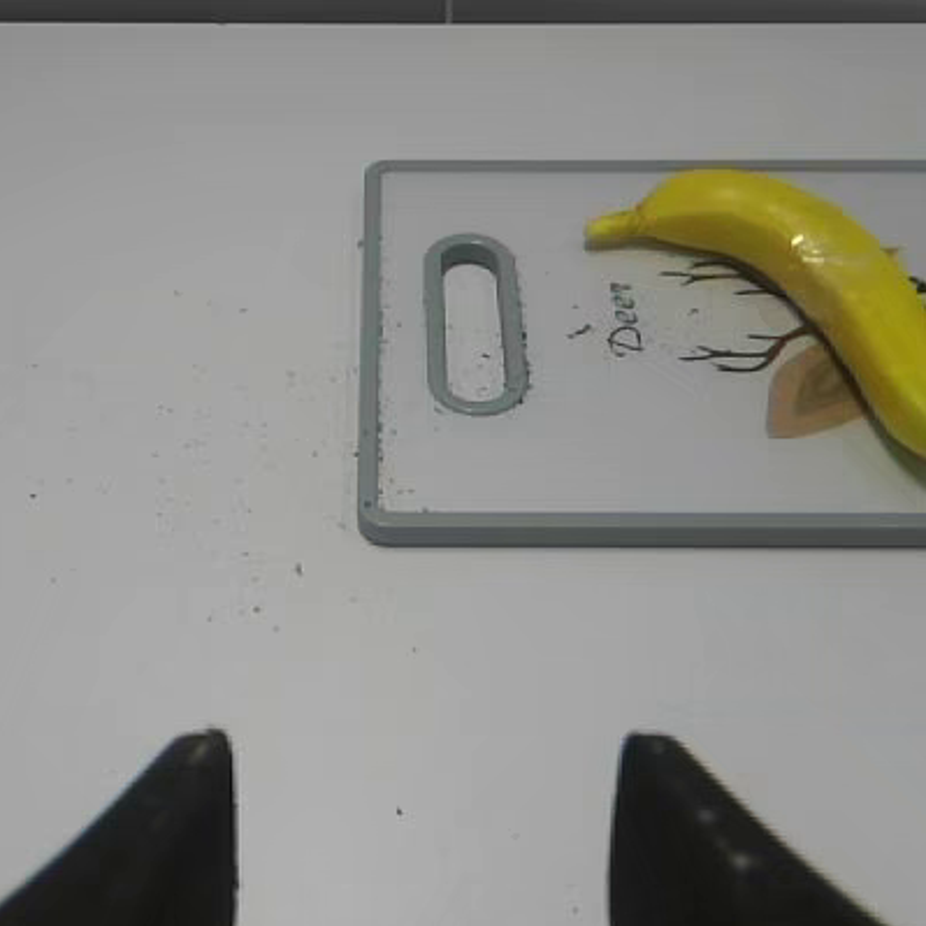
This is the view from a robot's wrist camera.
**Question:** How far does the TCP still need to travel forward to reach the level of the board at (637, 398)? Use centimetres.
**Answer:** The board is 33.9 cm ahead.

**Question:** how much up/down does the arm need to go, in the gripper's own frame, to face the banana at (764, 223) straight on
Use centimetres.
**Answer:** 2.1 cm up in the tool frame.

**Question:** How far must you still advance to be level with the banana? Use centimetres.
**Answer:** Something like 38.4 cm.

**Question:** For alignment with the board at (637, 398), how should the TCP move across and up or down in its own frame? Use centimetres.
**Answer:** You'd move 8.9 cm to the right and 4.1 cm down.

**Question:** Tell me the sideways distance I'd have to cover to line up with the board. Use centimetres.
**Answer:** Maybe 8.9 cm to the right.

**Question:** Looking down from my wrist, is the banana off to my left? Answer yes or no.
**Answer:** no

